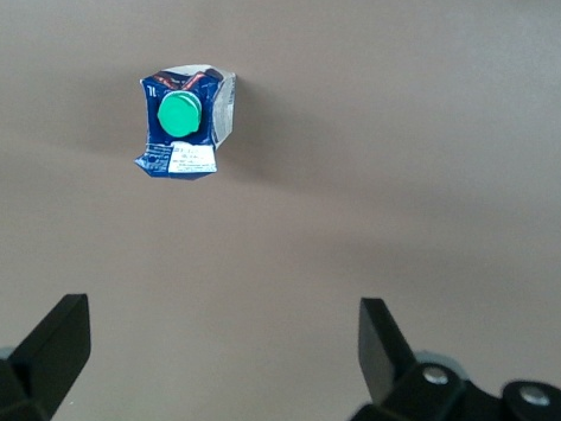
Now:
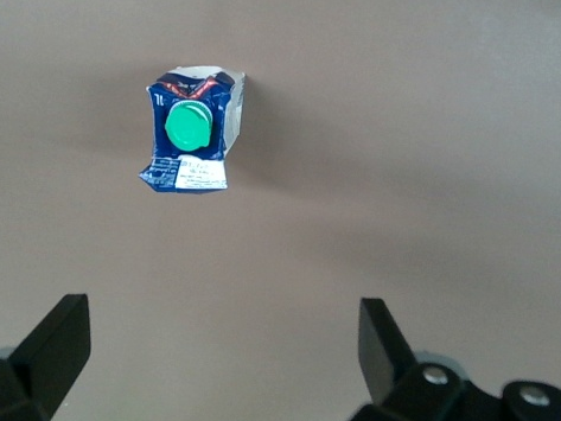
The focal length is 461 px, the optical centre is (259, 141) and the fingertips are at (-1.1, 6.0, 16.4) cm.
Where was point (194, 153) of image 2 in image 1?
[185, 138]
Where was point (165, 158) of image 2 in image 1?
[158, 145]
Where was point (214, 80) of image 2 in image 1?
[203, 73]
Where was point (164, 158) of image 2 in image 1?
[157, 144]
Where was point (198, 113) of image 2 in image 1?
[188, 101]
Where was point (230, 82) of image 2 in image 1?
[219, 77]
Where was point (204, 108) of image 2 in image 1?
[193, 97]
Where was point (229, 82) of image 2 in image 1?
[218, 77]
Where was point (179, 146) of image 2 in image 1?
[171, 133]
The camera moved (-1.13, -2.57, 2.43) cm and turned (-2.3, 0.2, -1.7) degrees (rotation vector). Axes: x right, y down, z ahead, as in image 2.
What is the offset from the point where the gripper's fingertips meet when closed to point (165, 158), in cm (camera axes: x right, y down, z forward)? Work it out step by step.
Same point in image 1: (158, 145)
Lens distortion: small
Corrected for the turn = (158, 145) rotated by (2.3, -0.2, 1.7) degrees = (156, 123)
Shift in y = 123 − 158 = -35 px
Pixels from centre = 123 − 141 = -18 px
Depth = (focal length × move down − pixels from centre × move ahead) / shift = (461 × (-2.57) − (-18) × 2.43) / (-35) = (-1184.77 − (-43.74)) / (-35) = -1141.03 / (-35) = 32.6 cm
Right of the camera = (x − centre x) × depth / focal length = (165 − 259) × 32.6 / 461 = -6.6 cm
Down from the camera = (y − centre y) × depth / focal length = (158 − 141) × 32.6 / 461 = 1.2 cm
Offset = (right, down, depth) − fingertips = (-6.6, 1.2, 32.6) − (-1.1, 6.0, 16.4) = (-5.5, -4.8, 16.2) cm
Between the fingers? no
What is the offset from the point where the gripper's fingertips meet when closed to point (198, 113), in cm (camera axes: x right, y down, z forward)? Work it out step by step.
Same point in image 1: (188, 101)
Lens distortion: small
Corrected for the turn = (188, 101) rotated by (2.3, -0.2, 1.7) degrees = (188, 80)
Shift in y = 80 − 113 = -33 px
Pixels from centre = 80 − 141 = -61 px
Depth = (focal length × move down − pixels from centre × move ahead) / shift = (461 × (-2.57) − (-61) × 2.43) / (-33) = (-1184.77 − (-148.23)) / (-33) = -1036.54 / (-33) = 31.4 cm
Right of the camera = (x − centre x) × depth / focal length = (198 − 259) × 31.4 / 461 = -4.2 cm
Down from the camera = (y − centre y) × depth / focal length = (113 − 141) × 31.4 / 461 = -1.9 cm
Offset = (right, down, depth) − fingertips = (-4.2, -1.9, 31.4) − (-1.1, 6.0, 16.4) = (-3.1, -7.9, 15.0) cm
Between the fingers? no
